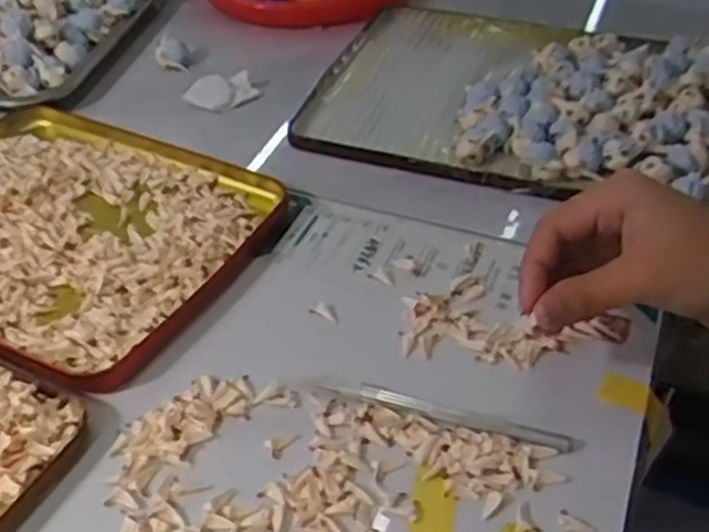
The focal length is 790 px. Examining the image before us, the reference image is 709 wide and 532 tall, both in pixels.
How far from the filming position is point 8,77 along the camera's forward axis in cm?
63.2

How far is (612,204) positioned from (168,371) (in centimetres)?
24.2

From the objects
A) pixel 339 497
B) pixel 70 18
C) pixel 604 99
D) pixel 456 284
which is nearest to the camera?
pixel 339 497

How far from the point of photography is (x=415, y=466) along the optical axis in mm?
377

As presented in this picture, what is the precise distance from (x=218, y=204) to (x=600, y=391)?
0.27m

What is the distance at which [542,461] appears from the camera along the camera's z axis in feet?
1.24

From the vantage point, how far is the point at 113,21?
0.71 meters

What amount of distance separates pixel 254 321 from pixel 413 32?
0.36 m

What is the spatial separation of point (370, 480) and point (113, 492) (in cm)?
12.1

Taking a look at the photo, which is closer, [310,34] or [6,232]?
[6,232]

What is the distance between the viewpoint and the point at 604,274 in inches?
14.48

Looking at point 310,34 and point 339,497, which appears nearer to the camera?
point 339,497

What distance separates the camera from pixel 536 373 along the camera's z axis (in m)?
0.42

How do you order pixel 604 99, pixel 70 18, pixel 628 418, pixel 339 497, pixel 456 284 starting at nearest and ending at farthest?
pixel 339 497 → pixel 628 418 → pixel 456 284 → pixel 604 99 → pixel 70 18

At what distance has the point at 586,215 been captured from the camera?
372 millimetres

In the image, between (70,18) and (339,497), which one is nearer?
(339,497)

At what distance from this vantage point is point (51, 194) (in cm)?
53.6

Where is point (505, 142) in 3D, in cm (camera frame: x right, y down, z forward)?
(10.7, -8.7, 56.6)

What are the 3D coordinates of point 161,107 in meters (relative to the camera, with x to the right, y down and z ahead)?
(-0.155, -0.127, 0.636)

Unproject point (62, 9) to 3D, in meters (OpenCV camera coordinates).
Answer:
(-0.260, -0.228, 0.706)

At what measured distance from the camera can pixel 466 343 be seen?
43.7 cm

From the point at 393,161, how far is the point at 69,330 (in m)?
0.25

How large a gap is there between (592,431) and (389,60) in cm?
39.0
